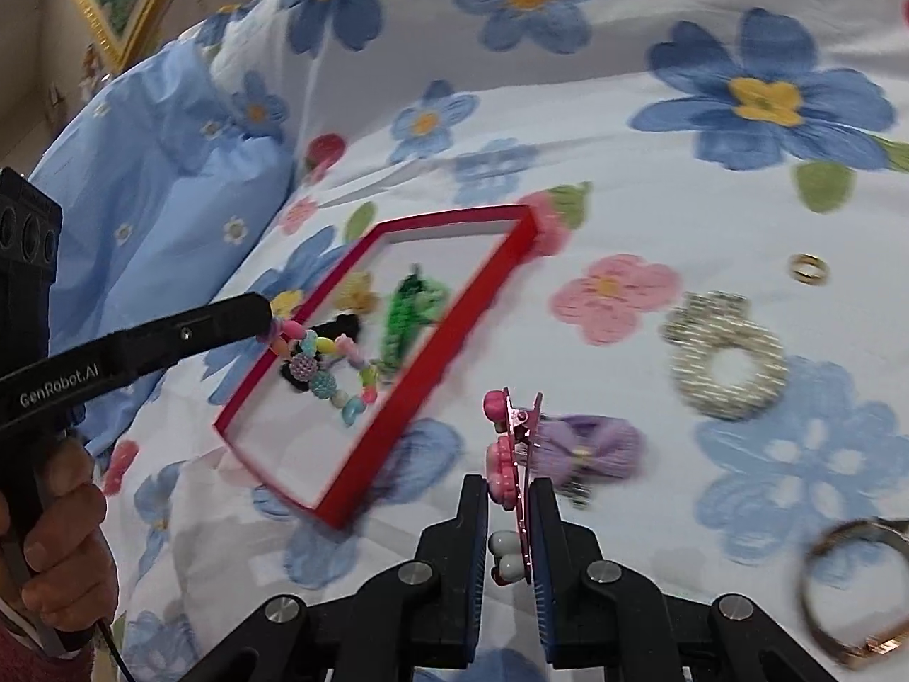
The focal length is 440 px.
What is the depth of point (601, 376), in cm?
23.5
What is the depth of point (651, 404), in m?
0.209
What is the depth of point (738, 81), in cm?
32.7
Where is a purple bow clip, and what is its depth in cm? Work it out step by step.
Location: (577, 445)
Opposite edges: (585, 415), (589, 474)
Size in the image = √((589 - 585)² + (474 - 415)²) = 59 px
Physical size ≈ 2.8 cm
Depth = focal length · physical size / size in the image = 440 · 2.8 / 59 = 20.9 cm
